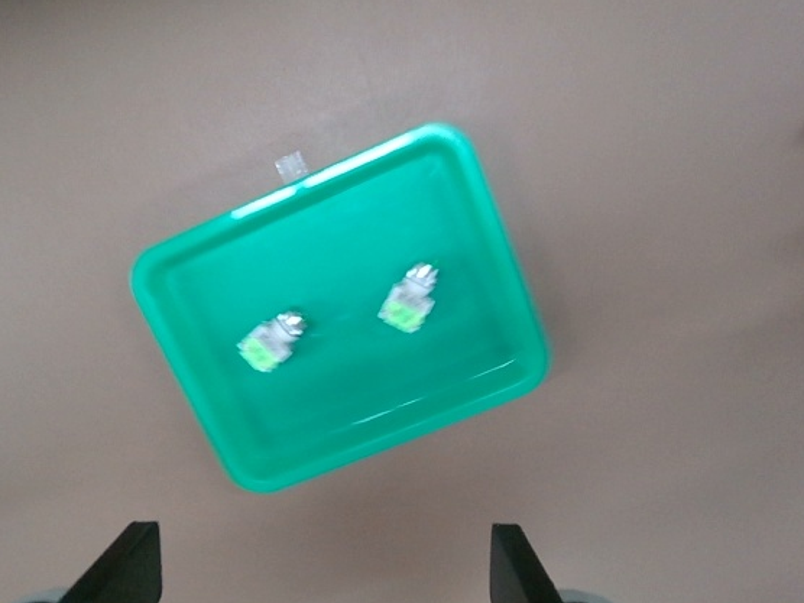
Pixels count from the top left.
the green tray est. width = 330 mm.
